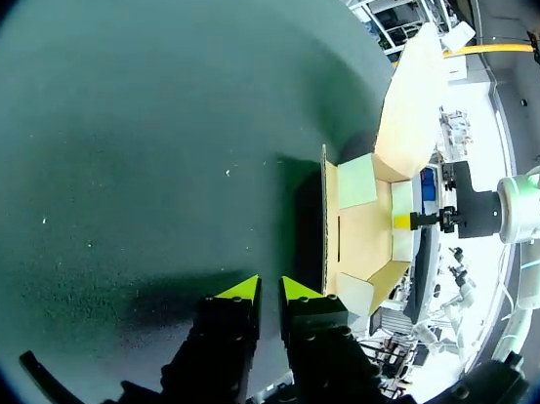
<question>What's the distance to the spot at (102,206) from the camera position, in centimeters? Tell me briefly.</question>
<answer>Around 7.0cm.</answer>
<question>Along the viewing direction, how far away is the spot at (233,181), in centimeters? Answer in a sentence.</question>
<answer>I'd say 11.6cm.</answer>
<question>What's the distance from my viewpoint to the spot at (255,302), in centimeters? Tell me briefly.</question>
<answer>8.5cm or so.</answer>
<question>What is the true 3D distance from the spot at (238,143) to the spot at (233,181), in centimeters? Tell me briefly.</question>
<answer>Roughly 2.3cm in a straight line.</answer>
